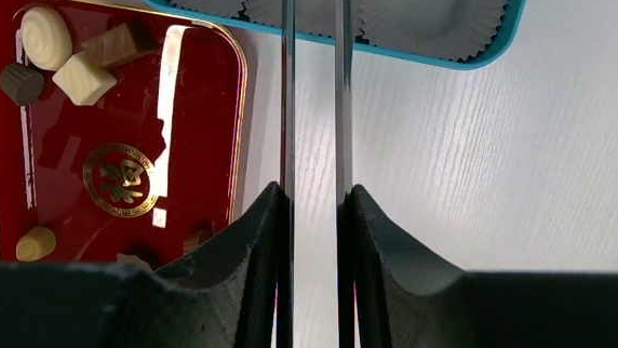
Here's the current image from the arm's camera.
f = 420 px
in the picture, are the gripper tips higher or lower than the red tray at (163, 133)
lower
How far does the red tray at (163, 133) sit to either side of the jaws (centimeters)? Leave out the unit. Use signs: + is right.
-10.4
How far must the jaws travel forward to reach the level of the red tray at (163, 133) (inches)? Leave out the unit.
3.9
